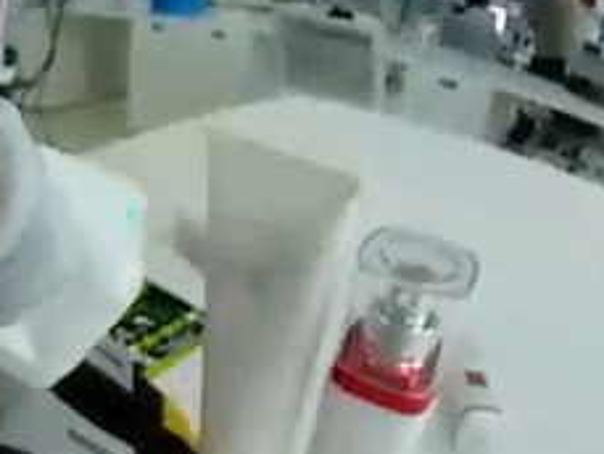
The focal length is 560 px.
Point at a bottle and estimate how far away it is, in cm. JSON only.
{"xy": [381, 389], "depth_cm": 17.8}
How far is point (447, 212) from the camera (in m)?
0.66
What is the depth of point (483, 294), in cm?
49.5
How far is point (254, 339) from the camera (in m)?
0.21
